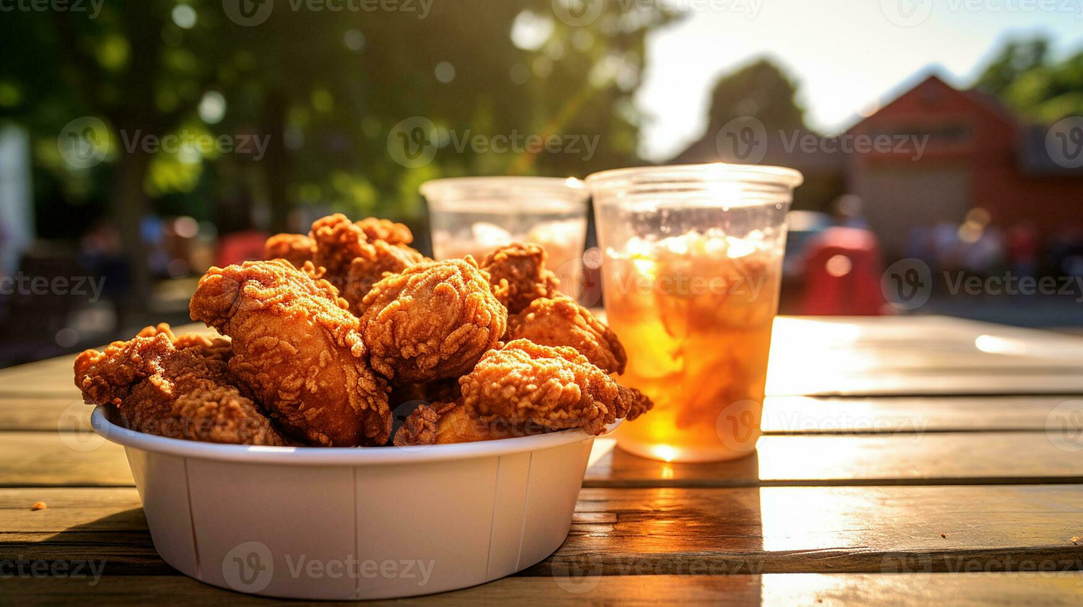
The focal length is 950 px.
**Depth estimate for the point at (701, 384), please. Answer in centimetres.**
44.8

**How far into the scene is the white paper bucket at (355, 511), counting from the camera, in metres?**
0.298

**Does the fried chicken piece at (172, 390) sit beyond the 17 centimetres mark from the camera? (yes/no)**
Yes.

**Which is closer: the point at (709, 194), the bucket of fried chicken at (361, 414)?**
bucket of fried chicken at (361, 414)

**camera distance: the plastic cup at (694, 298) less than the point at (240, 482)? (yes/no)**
No.

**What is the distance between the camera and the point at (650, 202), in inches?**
18.3

